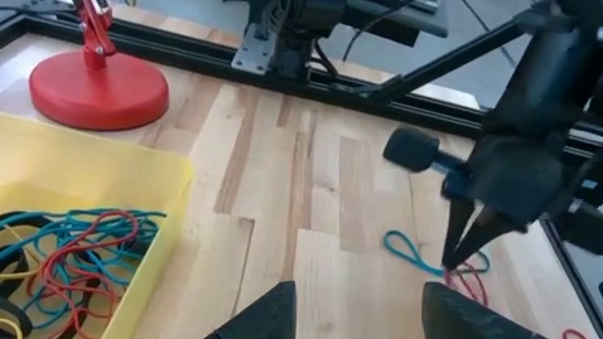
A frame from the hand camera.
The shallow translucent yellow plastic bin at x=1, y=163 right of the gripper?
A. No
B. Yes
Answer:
A.
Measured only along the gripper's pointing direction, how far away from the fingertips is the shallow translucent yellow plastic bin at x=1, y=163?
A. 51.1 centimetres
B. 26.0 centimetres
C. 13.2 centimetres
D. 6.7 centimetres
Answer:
B.
